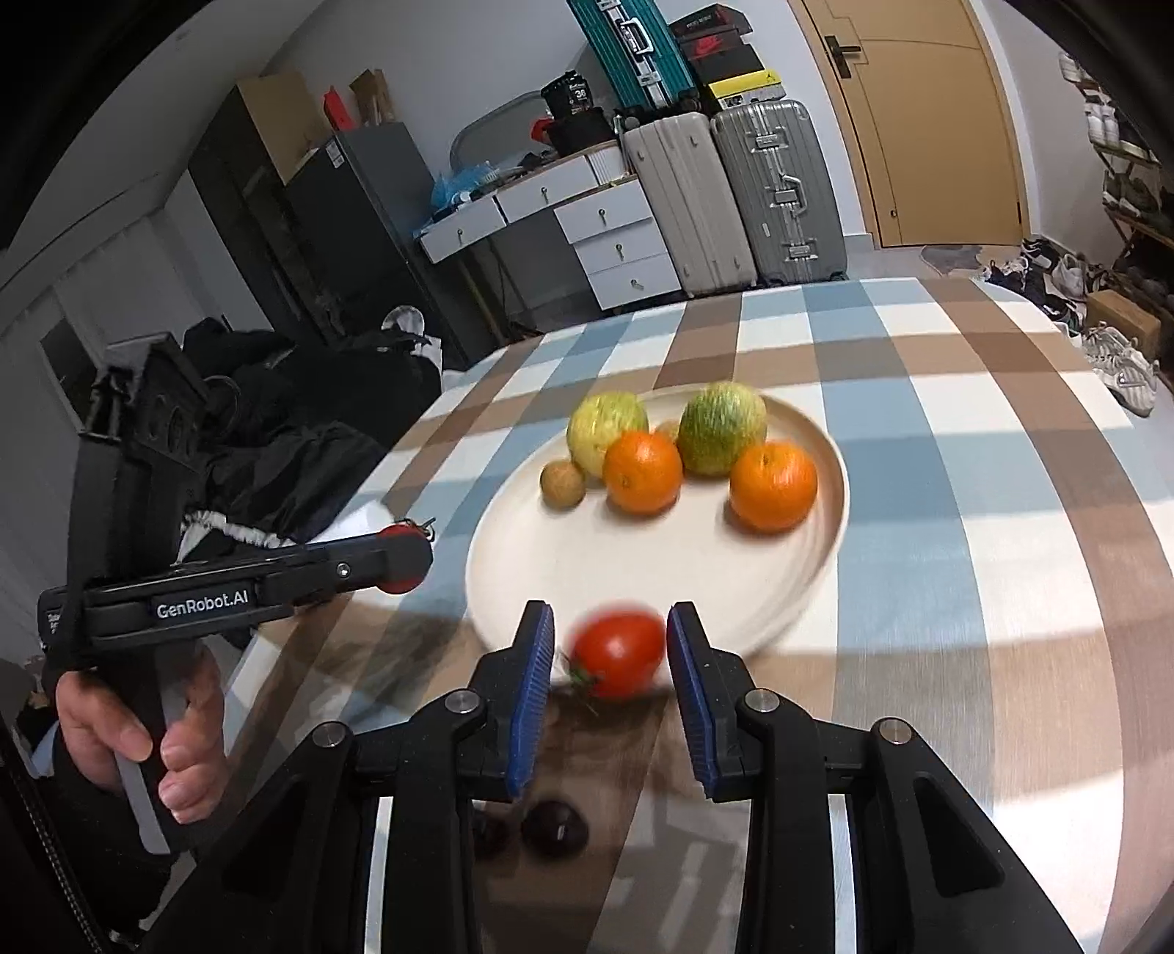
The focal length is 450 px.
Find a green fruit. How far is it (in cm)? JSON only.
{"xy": [723, 419], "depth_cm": 21.4}
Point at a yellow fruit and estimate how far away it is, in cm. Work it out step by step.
Position in the image: (560, 481)
Edges: (562, 460), (562, 509)
Size in the image = 509 - 460 = 49 px
Physical size ~ 2.9 cm
Distance from the camera = focal length * physical size / size in the image = 450 * 2.9 / 49 = 26.6 cm
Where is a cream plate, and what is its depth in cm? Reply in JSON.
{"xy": [588, 558], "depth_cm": 23.7}
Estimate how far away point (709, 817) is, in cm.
12.5
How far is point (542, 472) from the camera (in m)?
0.268
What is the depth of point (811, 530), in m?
0.188
